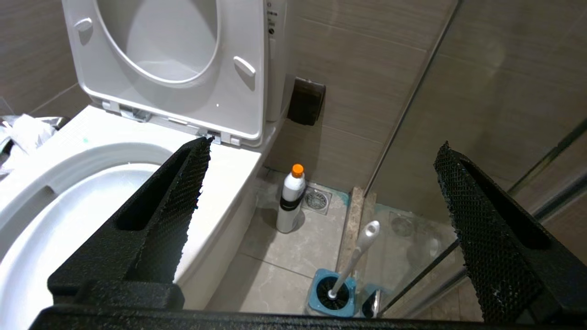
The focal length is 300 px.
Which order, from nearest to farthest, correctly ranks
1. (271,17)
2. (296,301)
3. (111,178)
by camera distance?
(271,17) → (111,178) → (296,301)

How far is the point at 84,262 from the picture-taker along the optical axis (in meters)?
0.07

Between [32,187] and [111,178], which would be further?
[111,178]

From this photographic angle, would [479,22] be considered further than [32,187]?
Yes

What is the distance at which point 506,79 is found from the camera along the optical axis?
66.9cm

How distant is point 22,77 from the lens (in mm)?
771

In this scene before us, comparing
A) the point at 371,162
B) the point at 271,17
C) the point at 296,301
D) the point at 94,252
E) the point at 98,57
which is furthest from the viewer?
the point at 371,162

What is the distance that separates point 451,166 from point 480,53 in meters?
0.69

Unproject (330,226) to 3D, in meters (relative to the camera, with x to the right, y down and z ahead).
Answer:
(0.123, 0.208, 1.015)

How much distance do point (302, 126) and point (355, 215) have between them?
1.153 ft

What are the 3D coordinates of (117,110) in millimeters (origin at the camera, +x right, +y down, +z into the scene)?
(-382, -119, 629)

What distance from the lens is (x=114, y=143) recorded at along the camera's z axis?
592 mm

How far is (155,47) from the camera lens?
52.4cm

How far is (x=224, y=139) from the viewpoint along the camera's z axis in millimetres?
615

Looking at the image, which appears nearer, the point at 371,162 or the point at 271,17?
the point at 271,17

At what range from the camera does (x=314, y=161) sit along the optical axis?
1043 millimetres

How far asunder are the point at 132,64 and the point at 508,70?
78.7 cm

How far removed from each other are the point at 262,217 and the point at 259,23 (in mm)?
666

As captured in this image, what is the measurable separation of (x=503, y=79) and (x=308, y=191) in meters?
0.67

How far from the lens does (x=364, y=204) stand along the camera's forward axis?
1.04 metres

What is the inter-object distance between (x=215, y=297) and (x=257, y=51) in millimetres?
648

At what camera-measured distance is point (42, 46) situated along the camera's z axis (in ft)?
2.60

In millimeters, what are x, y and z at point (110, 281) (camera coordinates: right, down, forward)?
(-38, 24, 60)
